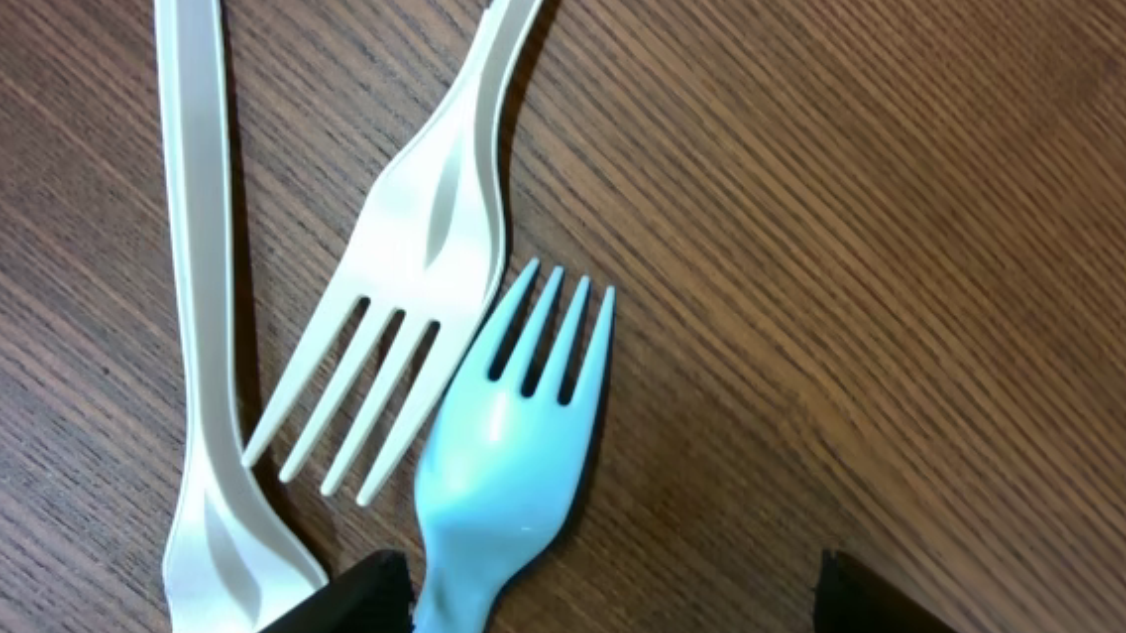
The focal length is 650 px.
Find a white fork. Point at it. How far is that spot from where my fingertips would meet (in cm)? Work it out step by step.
Where the fingertips would meet: pixel (611, 583), depth: about 9.5 cm
White fork: pixel (425, 256), depth: about 11.2 cm
Ahead = object depth - fingertip depth = 11.2 - 9.5 = 1.7 cm
Right of the fingertips: about -3.3 cm
Down from the fingertips: about -5.1 cm
Distance = sqrt(ahead^2 + right^2 + down^2) = sqrt(1.7^2 + (-3.3)^2 + (-5.1)^2) = 6.3 cm
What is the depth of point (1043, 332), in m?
0.124
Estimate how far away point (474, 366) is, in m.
0.112
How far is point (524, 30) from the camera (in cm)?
11.6
